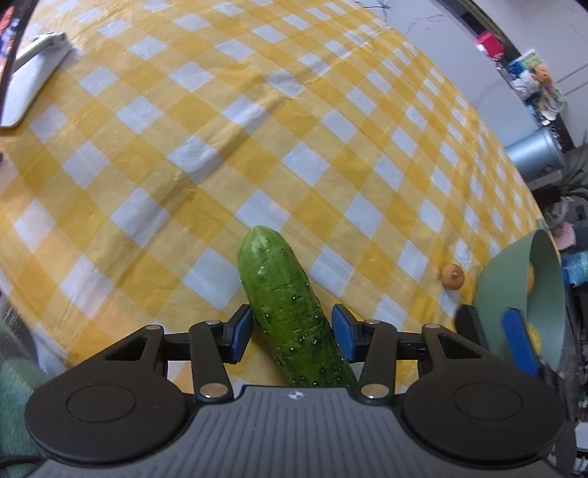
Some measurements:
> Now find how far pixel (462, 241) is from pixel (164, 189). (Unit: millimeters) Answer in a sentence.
From pixel (164, 189) to pixel (462, 241) it is 290 millimeters.
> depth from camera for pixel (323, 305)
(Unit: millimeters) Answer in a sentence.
The camera is separated from pixel (323, 305) by 189 millimeters.
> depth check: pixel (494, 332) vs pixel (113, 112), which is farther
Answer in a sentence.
Of pixel (494, 332) and pixel (113, 112), the more remote from the camera is pixel (494, 332).
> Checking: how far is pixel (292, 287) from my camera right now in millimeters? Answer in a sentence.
The distance from the camera to pixel (292, 287) is 140 millimeters.
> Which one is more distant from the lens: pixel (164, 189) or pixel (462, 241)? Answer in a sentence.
Between pixel (462, 241) and pixel (164, 189), the one that lies farther from the camera is pixel (462, 241).
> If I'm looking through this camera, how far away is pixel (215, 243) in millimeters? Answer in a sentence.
From the viewpoint of this photo, pixel (215, 243) is 170 millimeters away.
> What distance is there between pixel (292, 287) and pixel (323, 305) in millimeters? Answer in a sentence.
The 3D distance between pixel (292, 287) and pixel (323, 305) comes to 57 millimeters.
